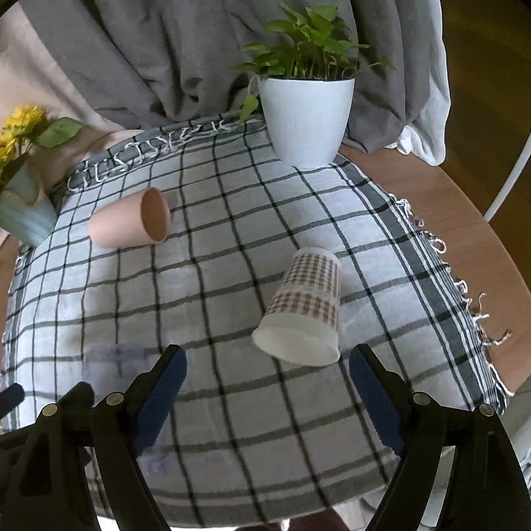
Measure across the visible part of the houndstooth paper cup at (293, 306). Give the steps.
Physical size ≈ 5.7 cm
Edge pixels: (268, 307), (338, 306)
Size in the image = √((338 − 268)² + (307 − 306)²) = 70 px
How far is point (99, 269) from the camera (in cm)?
30.4
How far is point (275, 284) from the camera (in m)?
0.272
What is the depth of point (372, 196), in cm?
32.3
